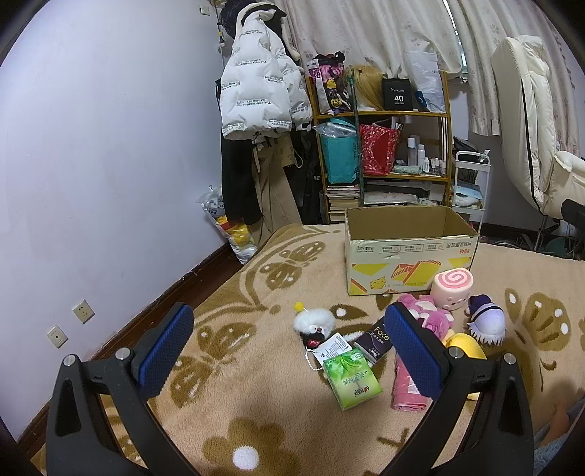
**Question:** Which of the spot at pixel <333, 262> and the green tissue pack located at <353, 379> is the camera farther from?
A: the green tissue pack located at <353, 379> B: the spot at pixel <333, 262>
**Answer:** B

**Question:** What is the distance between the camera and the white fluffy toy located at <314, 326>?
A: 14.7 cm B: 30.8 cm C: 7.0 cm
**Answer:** B

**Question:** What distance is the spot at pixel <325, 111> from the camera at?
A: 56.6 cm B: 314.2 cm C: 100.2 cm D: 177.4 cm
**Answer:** C

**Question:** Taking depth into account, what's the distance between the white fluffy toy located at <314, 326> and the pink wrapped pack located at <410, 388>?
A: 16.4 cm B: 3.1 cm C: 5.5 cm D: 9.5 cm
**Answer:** A

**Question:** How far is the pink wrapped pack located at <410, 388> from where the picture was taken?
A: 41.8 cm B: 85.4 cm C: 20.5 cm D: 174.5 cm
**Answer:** C

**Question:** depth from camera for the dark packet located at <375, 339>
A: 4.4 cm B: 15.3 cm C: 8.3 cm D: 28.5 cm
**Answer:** D

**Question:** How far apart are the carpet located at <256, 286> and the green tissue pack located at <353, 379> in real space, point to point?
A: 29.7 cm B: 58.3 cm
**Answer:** A

